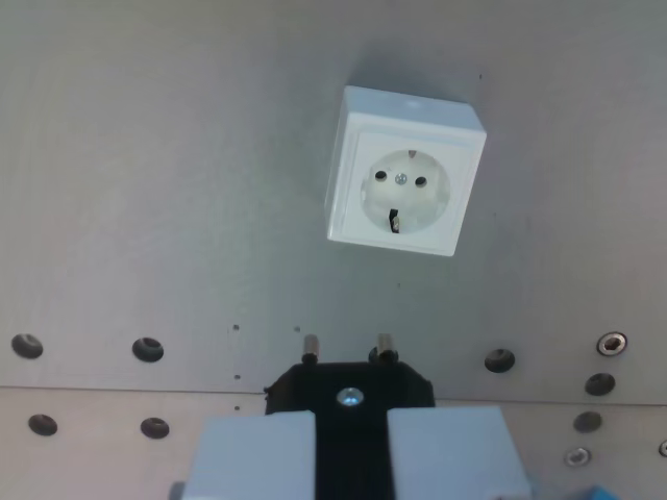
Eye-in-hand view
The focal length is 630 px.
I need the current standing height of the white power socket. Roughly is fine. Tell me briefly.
I'd say 52 mm.
